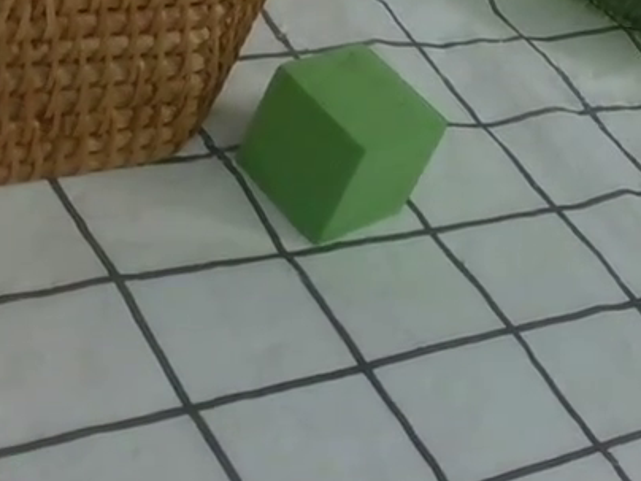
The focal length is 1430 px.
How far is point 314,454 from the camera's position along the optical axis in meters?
0.326

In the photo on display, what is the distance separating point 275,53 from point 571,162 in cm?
10.1

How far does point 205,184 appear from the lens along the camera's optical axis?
38.4 cm

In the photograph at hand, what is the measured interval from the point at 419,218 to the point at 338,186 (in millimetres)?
44

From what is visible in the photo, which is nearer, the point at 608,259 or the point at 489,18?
the point at 608,259

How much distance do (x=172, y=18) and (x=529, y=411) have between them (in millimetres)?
132

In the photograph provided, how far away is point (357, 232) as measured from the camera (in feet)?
1.282

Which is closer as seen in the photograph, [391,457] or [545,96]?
[391,457]

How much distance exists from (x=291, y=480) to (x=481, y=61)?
0.692 feet

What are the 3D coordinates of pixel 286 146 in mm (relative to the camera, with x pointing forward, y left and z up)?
(379, 9, 25)

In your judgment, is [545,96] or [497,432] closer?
[497,432]

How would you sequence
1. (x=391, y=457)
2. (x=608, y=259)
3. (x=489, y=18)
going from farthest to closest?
(x=489, y=18), (x=608, y=259), (x=391, y=457)

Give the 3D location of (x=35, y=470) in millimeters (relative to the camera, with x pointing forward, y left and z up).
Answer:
(298, 58, -47)

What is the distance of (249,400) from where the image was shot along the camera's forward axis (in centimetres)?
33.2

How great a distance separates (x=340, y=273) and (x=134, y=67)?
7.6 cm

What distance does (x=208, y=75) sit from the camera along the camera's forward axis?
1.216 feet

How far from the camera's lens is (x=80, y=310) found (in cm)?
33.5

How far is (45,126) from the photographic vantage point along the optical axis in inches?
13.76

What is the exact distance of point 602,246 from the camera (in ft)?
1.399

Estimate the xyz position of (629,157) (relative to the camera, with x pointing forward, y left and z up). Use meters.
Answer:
(0.472, -0.103, 0.028)

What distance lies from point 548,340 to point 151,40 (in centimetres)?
13.3

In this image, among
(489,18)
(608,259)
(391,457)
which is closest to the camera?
(391,457)

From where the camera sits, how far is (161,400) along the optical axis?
0.323m
